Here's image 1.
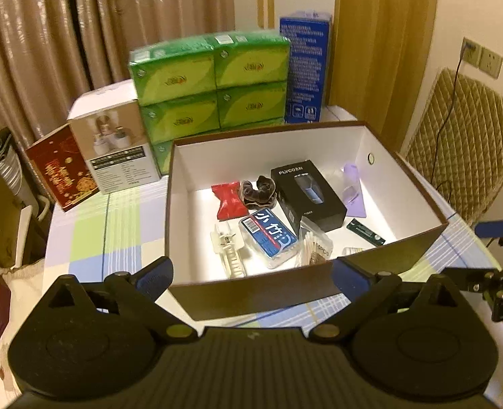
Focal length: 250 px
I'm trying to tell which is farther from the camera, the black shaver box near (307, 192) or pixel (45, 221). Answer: pixel (45, 221)
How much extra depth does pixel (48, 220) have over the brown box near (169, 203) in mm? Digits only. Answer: 833
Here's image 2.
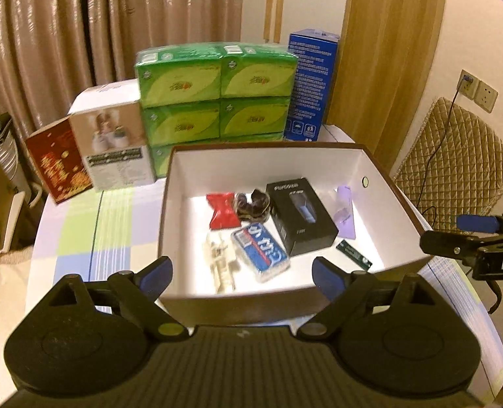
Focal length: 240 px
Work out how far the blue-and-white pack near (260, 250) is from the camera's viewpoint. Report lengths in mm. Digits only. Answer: 346
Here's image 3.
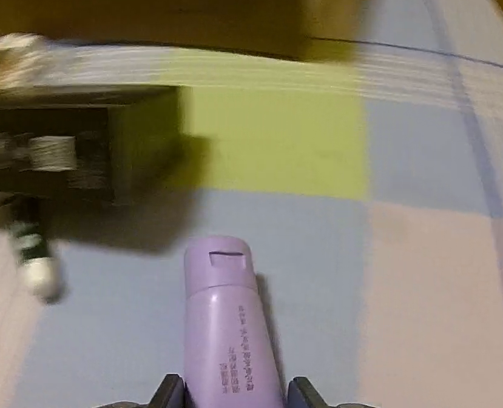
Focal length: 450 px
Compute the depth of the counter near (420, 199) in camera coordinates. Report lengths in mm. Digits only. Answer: 231
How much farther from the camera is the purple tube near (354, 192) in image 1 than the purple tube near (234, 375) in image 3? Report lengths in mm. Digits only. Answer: 296
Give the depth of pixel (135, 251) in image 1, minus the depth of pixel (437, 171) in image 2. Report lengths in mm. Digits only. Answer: -356
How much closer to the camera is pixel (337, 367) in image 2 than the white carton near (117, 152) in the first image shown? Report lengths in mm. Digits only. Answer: 359
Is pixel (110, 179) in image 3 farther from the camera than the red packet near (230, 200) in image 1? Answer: No
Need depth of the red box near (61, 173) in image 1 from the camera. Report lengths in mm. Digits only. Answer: 373
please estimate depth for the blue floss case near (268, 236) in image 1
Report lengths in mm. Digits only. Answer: 356
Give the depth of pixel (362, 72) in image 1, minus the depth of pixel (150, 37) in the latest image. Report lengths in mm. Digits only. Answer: 303
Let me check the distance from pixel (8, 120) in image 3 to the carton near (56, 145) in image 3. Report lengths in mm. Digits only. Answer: 30
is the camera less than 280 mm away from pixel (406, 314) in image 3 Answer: Yes
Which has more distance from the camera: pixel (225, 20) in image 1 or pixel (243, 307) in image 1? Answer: pixel (225, 20) in image 1
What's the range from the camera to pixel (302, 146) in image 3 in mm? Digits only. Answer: 260
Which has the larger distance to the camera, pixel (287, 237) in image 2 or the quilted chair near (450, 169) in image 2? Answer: quilted chair near (450, 169) in image 2
